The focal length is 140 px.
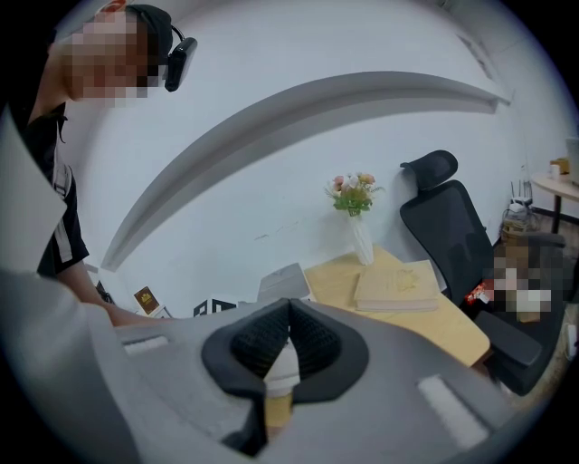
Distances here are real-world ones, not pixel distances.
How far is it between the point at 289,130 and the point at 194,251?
876 millimetres

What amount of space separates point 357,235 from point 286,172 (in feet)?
1.386

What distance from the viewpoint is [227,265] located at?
75.7 centimetres

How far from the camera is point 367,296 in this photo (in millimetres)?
326

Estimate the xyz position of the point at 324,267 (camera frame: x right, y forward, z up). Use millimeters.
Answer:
(174, 654, -180)

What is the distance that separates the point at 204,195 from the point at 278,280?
0.605m

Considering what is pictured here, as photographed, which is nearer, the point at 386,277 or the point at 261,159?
the point at 386,277

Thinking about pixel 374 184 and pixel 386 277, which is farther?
pixel 374 184

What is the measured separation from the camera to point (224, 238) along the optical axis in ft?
2.365

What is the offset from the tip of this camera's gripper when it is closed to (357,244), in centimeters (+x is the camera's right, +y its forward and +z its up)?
(27.5, 39.3, 0.4)

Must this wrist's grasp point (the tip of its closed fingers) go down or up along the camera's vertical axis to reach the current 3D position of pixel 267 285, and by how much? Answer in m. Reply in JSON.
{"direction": "down", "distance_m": 0.179}

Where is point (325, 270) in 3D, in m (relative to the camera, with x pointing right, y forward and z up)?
(0.172, 0.628, -0.186)

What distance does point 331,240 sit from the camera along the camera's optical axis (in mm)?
669

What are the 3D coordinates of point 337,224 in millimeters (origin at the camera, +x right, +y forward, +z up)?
(239, 649, 36)

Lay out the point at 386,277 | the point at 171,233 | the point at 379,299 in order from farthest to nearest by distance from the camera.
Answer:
the point at 171,233 > the point at 386,277 > the point at 379,299

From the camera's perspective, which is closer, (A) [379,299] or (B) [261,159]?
(A) [379,299]

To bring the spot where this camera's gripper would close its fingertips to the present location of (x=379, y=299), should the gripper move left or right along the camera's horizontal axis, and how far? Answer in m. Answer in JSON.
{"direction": "right", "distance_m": 0.243}

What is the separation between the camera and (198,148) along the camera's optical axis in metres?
0.511

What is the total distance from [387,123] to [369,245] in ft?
2.123

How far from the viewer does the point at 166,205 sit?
0.716m

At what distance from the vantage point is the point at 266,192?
646mm

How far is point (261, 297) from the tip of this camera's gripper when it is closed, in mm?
444

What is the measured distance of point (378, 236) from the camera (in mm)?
643

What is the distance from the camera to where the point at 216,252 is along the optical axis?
0.745 metres

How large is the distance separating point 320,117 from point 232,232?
0.745 m

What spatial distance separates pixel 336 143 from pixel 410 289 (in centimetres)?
64.7

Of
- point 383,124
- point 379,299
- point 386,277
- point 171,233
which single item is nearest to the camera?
point 379,299
